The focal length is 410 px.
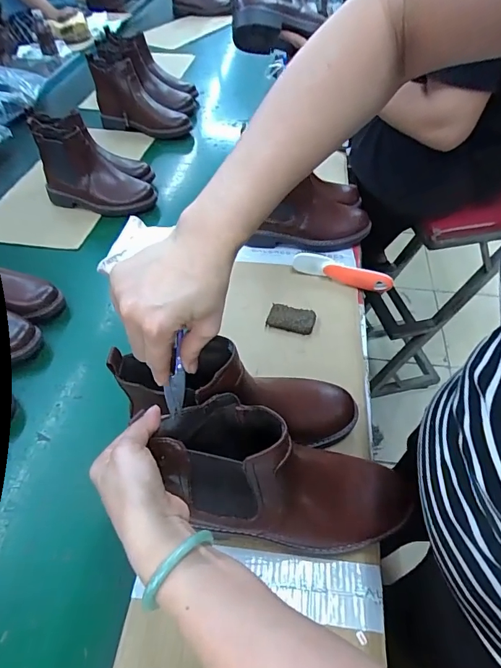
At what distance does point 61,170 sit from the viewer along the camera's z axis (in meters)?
0.85

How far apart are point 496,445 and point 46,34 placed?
1.82m

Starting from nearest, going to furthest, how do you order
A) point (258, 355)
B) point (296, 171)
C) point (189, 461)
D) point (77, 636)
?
point (296, 171) → point (189, 461) → point (77, 636) → point (258, 355)

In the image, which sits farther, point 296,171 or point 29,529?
point 29,529

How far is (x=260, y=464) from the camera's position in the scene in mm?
350

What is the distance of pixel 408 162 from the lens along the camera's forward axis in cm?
79.4

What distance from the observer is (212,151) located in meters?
1.07

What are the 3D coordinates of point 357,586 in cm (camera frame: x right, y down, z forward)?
(10.7, 25.3, 41.4)

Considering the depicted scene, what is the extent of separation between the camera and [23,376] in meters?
0.63

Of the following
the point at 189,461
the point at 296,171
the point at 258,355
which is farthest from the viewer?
the point at 258,355

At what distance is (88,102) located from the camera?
1177 millimetres

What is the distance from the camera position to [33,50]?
1.45 meters

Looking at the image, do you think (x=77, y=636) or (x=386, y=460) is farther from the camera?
(x=386, y=460)

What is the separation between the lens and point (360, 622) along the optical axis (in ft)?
1.30

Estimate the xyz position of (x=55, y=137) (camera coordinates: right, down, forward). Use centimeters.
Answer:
(-38.1, -38.3, 80.7)

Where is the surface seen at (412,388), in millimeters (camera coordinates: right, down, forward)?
(559, 189, 1429)

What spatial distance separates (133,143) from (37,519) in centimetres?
95.9

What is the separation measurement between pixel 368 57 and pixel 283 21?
599mm

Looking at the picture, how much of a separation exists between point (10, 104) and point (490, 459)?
1.32m

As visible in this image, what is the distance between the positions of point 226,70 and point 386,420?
1.33m

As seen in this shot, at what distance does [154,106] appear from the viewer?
42.22 inches

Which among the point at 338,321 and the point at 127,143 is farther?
the point at 127,143

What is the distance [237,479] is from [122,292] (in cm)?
19.5
